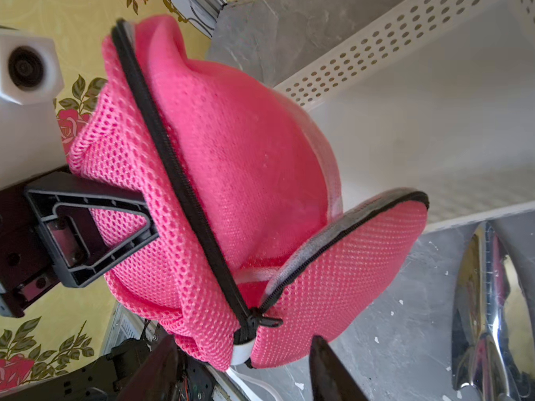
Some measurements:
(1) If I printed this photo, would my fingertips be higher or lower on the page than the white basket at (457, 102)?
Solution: In the photo, the fingertips appear lower than the white basket at (457, 102).
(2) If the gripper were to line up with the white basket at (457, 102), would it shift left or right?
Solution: For the white basket, it's right.
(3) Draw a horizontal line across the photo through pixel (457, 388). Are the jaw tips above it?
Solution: Yes.
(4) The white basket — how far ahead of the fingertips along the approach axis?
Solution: That'd be 28 cm.
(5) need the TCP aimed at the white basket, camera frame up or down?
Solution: The gripper should go up.
